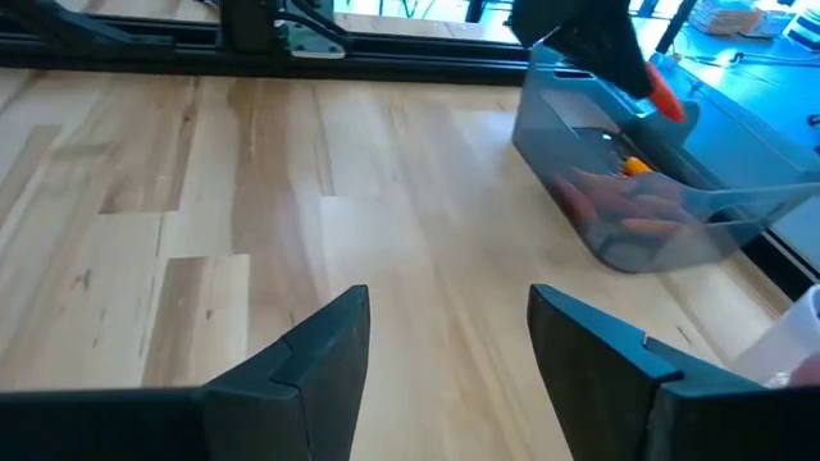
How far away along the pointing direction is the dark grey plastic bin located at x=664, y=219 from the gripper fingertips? 141 millimetres.
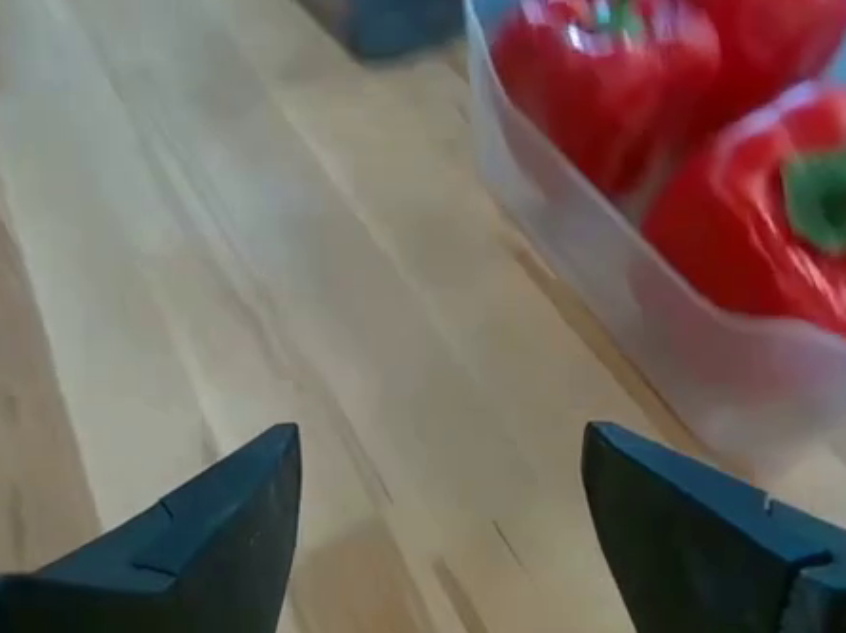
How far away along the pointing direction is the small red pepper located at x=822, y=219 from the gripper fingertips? 58 millimetres.
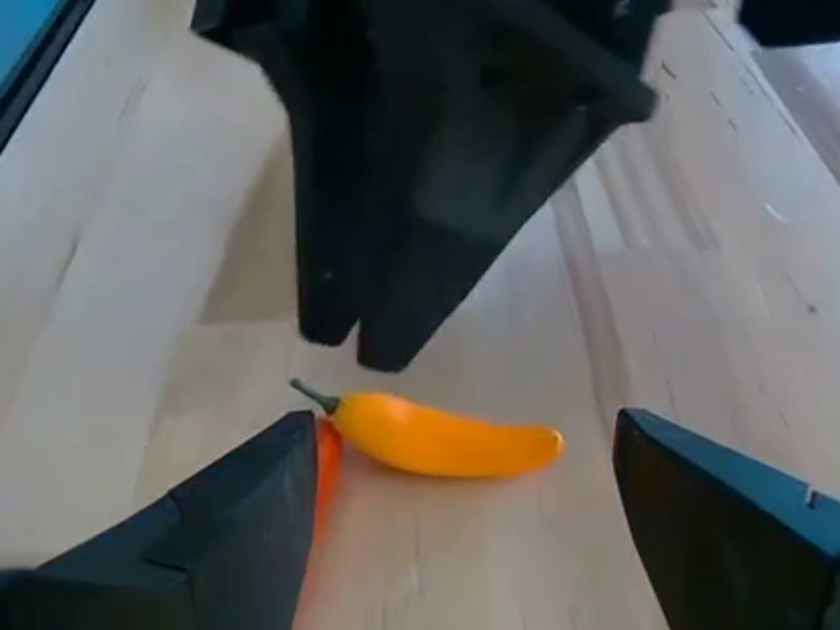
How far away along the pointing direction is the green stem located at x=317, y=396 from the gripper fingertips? 63 millimetres.
